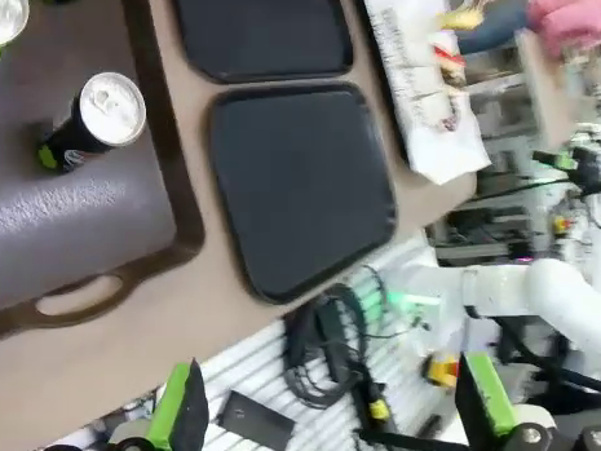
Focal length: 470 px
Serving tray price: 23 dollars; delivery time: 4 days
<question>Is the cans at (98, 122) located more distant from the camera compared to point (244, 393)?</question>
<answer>no</answer>
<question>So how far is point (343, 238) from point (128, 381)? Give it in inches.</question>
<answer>14.7 inches</answer>
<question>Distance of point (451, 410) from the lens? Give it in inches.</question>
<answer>46.0 inches</answer>
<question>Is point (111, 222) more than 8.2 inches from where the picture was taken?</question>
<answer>yes</answer>
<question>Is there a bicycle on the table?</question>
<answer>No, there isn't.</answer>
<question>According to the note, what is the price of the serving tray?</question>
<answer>23 dollars</answer>
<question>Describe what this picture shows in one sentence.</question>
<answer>A camera on a gripper looks down at a tan table holding a brown tray with drink cans, two empty black trays and some food on white paper, with cables and equipment beside the table.</answer>
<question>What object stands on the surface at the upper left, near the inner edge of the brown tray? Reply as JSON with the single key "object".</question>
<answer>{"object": "drink can"}</answer>
